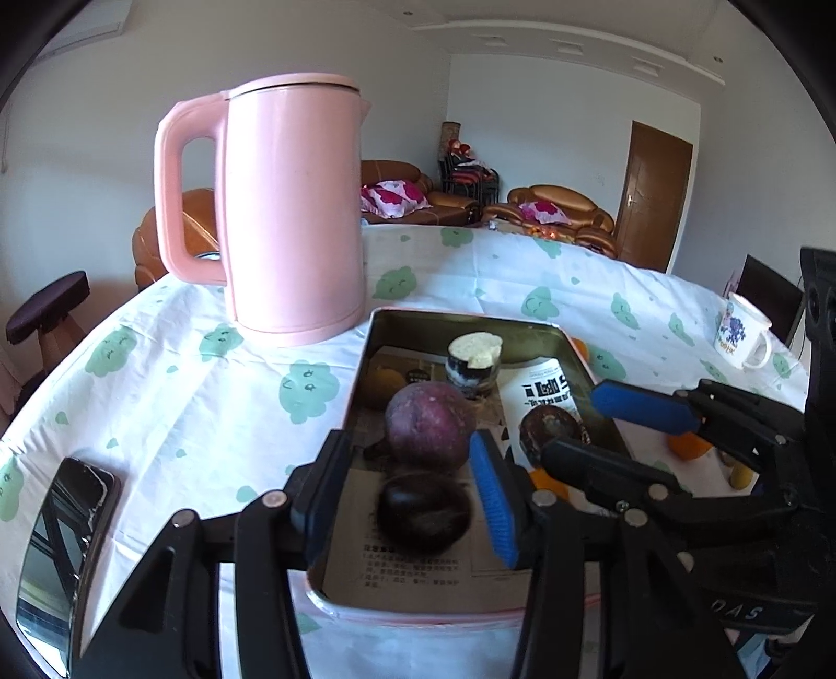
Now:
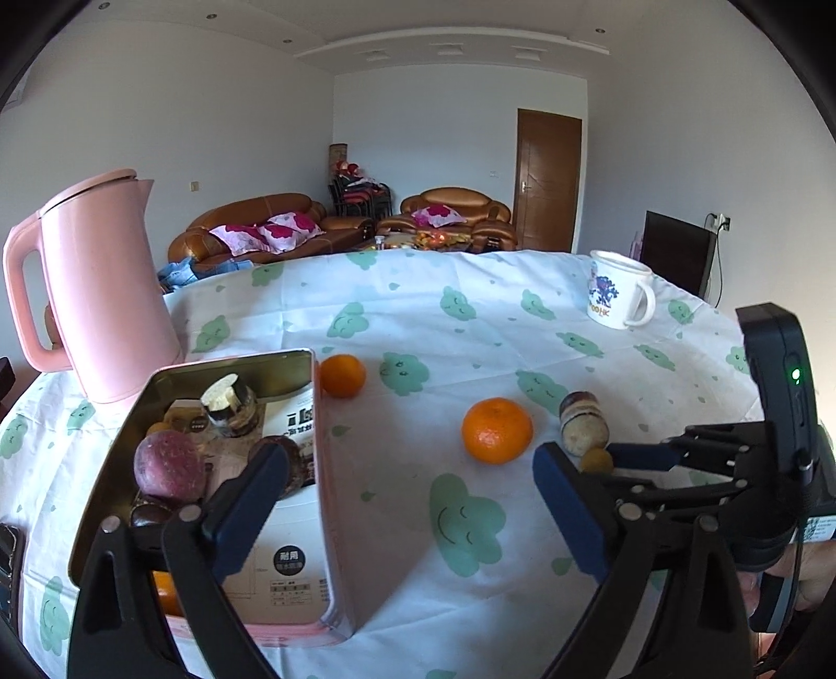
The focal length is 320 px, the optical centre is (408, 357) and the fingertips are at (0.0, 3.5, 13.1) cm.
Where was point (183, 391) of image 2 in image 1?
[396, 338]
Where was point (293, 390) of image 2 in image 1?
[522, 361]
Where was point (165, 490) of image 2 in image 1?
[450, 454]
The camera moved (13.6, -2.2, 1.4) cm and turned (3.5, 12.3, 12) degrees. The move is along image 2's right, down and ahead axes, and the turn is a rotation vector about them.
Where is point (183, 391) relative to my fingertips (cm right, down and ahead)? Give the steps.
Match in image 1: (396, 338)
Lens distortion: too large to triangulate
Depth ≈ 22.9 cm
Right of the camera ≈ -19.8 cm
Down from the camera ≈ 3.0 cm
Offset = (right, down, depth) − fingertips = (-19.8, 3.0, 22.9) − (0.0, 3.5, 13.1) = (-19.8, -0.5, 9.8) cm
Between the fingers? no
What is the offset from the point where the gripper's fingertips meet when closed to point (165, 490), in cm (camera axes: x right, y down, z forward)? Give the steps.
Match in image 1: (450, 454)
Lens distortion: too large to triangulate
Depth ≈ 12.9 cm
Right of the camera ≈ -13.6 cm
Down from the camera ≈ 7.5 cm
Offset = (right, down, depth) − fingertips = (-13.6, 7.5, 12.9) − (0.0, 3.5, 13.1) = (-13.6, 4.0, -0.2) cm
Between the fingers? no
